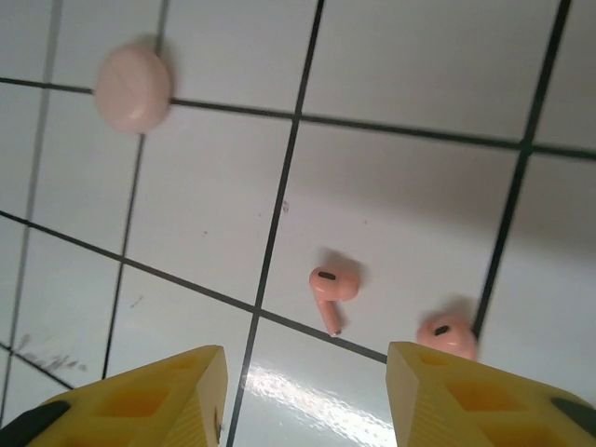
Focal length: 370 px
How much space is there between your fingertips and the pink earbud at (445, 332)? 7.3 cm.
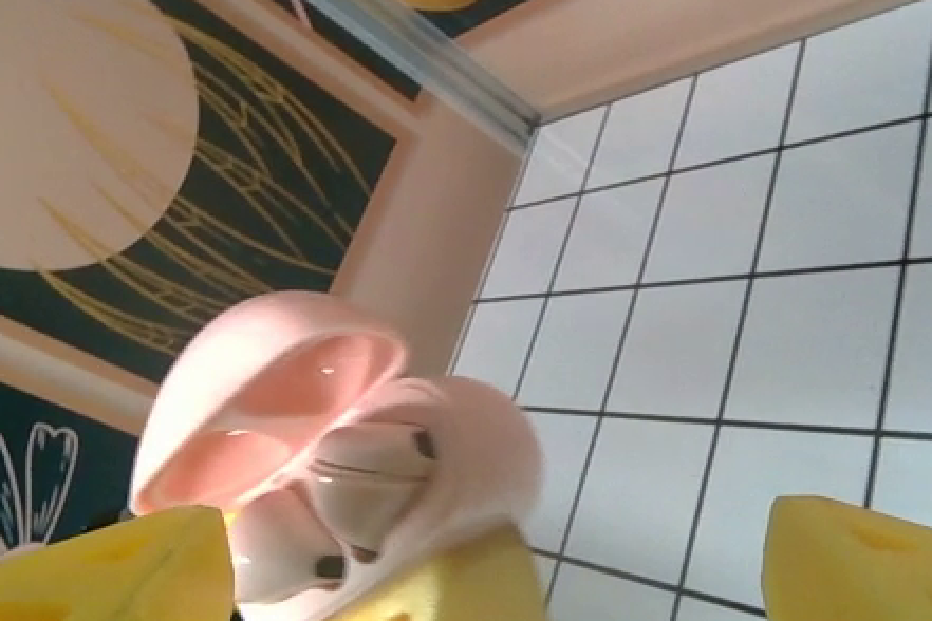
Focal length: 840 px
How much space is there between your fingertips and the coral charging case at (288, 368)? 3.5 cm.
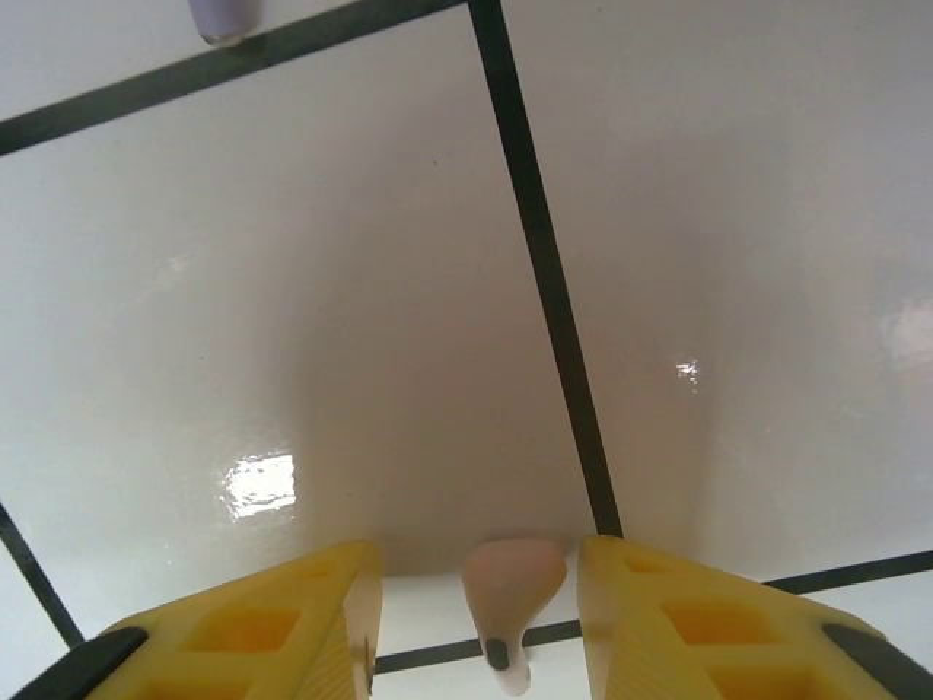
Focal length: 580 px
How much space is there between your fingertips and the pale pink earbud at (513, 576)? 0.6 cm.
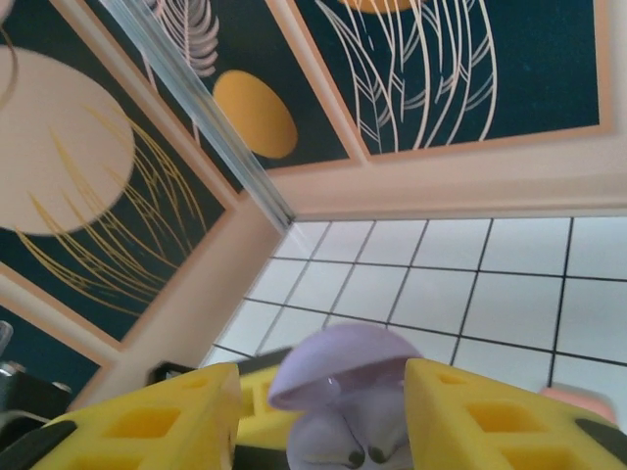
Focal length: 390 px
How much space is there between your fingertips and the rounded lid at (349, 357)? 1.4 cm.
